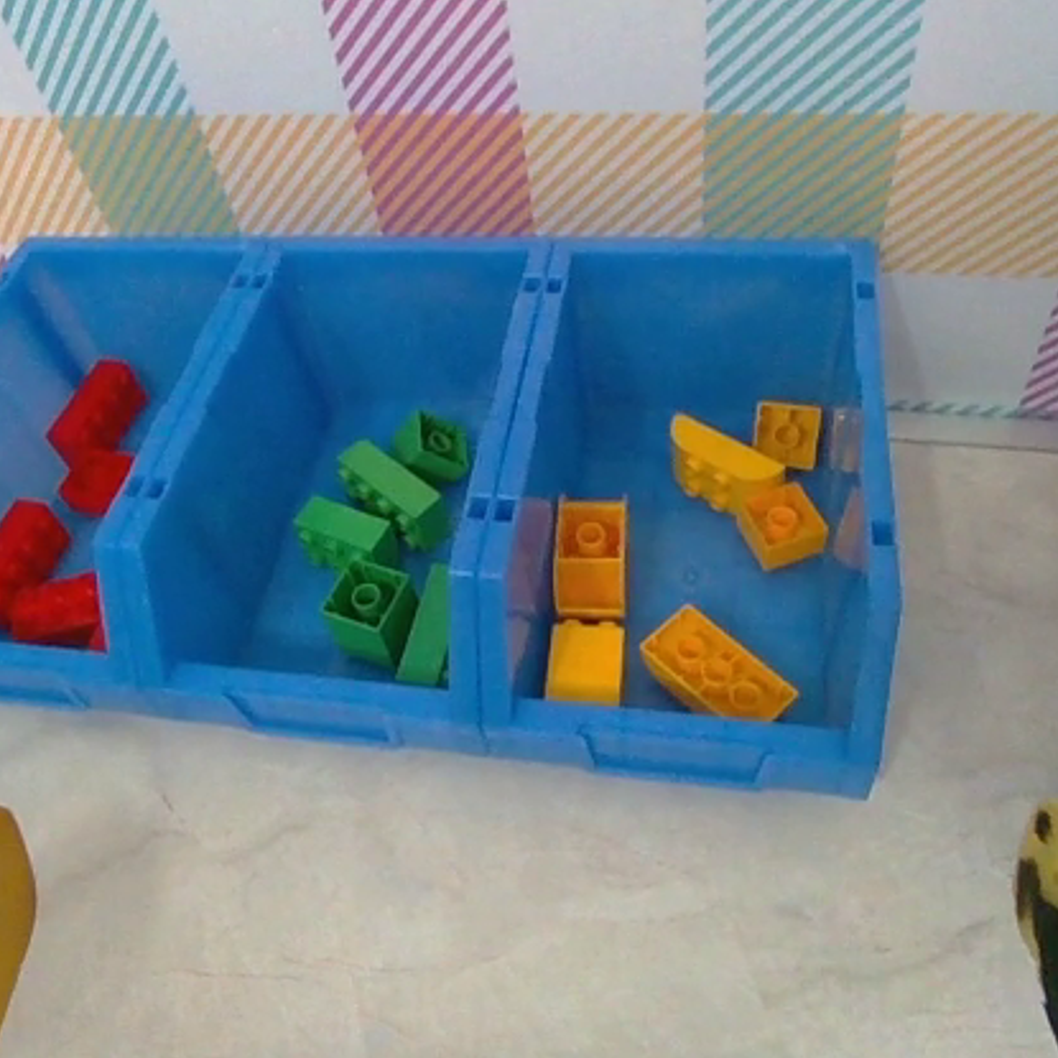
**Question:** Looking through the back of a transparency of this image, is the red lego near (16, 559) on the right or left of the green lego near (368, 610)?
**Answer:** right

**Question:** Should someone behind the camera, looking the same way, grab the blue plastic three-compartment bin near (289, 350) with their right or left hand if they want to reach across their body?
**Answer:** right

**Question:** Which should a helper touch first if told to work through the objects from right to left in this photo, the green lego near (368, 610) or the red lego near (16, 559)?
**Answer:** the green lego

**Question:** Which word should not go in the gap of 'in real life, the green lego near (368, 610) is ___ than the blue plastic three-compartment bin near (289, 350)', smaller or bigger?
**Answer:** bigger

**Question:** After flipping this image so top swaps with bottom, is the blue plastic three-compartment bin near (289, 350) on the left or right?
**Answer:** left

